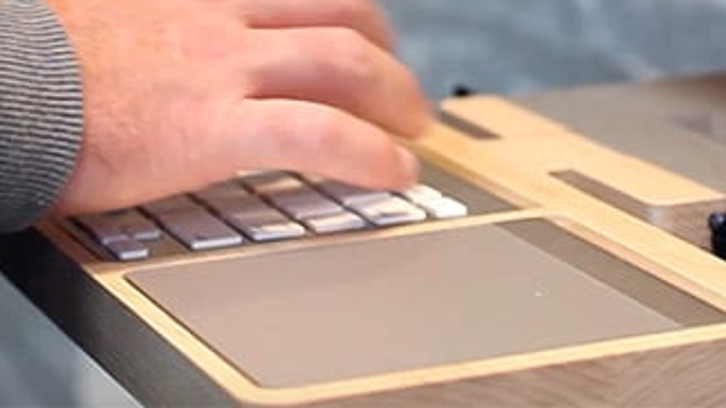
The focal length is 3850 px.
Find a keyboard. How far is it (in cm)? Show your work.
Pixel: (258, 216)
Opposite edges: (79, 229), (464, 202)
Apparent size = √((464 − 79)² + (229 − 202)²) = 386 px
Actual size ≈ 12.2 cm
Depth = focal length × actual size ÷ apparent size = 3850 × 12.2 ÷ 386 = 121.7 cm
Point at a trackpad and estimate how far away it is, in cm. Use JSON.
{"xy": [413, 301], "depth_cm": 112.6}
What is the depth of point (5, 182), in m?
1.17
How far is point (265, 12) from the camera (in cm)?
123.7
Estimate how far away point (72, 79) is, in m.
1.18
